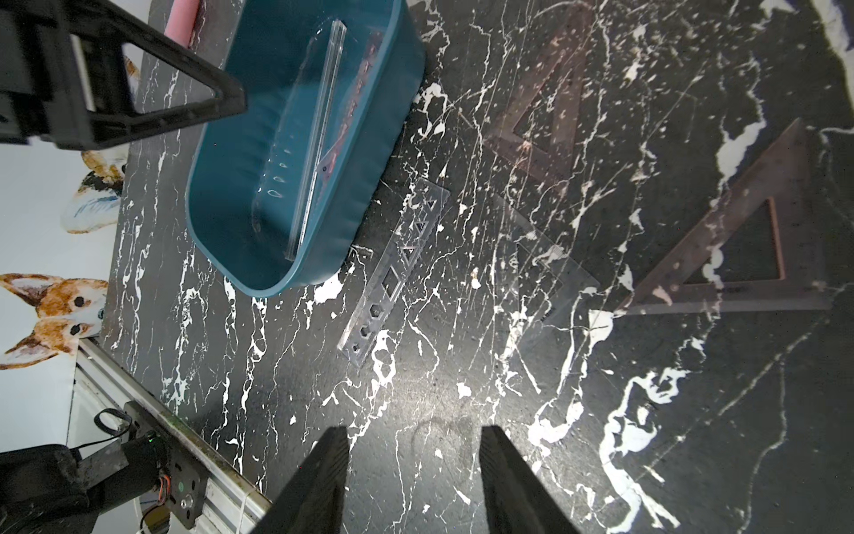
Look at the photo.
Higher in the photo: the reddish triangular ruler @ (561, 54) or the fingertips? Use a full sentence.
In the photo, the reddish triangular ruler @ (561, 54) appears higher than the fingertips.
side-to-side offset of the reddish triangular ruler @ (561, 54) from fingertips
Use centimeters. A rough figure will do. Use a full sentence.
Seen from the wrist camera, the reddish triangular ruler @ (561, 54) is offset from the fingertips by 9 centimeters right.
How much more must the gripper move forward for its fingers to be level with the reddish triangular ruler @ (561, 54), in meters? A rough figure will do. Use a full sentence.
The forward distance from the fingertips along the gripper's pointing direction to the reddish triangular ruler @ (561, 54) is 0.18 meters.
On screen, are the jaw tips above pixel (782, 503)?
Yes.
